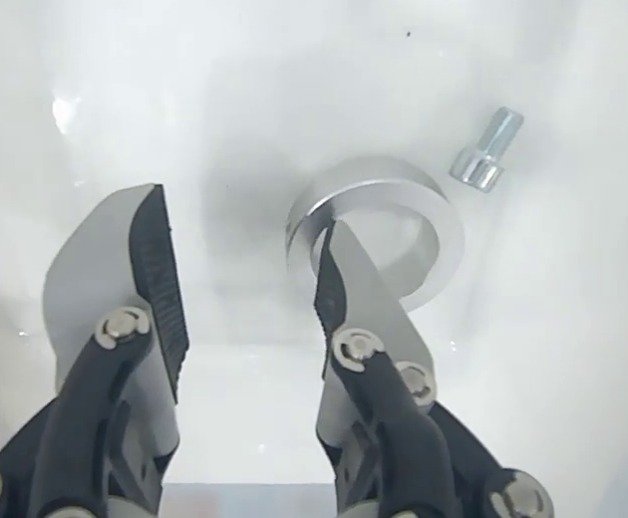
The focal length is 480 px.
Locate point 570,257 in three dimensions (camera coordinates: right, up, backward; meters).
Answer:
(0.083, 0.001, -0.171)

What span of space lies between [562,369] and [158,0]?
196 mm

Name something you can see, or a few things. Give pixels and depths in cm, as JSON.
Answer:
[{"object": "small bolt", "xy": [484, 148], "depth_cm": 14.3}]

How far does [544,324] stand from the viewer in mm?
189

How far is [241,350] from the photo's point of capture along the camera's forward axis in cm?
18.0

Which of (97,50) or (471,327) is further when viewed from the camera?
(471,327)

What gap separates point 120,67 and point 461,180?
4.02 inches

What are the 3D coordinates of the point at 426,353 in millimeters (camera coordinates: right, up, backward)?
(22, -18, -100)

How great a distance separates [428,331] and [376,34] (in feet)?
0.34

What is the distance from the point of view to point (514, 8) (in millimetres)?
122

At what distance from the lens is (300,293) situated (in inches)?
6.56

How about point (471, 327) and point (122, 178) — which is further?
point (471, 327)

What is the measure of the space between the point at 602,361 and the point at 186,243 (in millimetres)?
165

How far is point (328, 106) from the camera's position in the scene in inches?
5.19

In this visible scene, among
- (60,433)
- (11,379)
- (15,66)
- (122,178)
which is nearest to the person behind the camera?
(60,433)

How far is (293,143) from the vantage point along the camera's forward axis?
137 mm

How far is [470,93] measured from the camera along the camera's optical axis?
134mm

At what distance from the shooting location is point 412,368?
0.10 m
